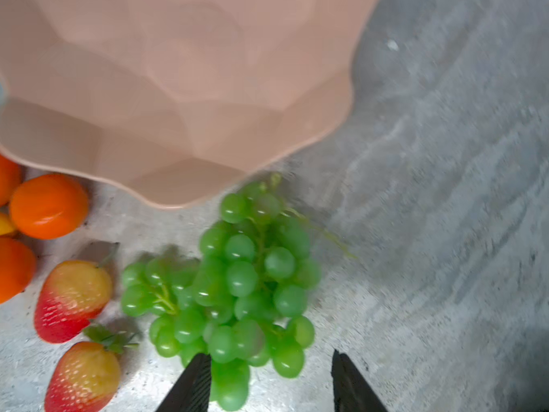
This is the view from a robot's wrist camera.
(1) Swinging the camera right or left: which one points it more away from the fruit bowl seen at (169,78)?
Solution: right
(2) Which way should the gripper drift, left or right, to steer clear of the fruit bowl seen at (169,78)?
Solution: right
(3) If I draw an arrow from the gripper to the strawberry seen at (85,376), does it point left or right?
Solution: left
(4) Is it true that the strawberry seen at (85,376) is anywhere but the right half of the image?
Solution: yes
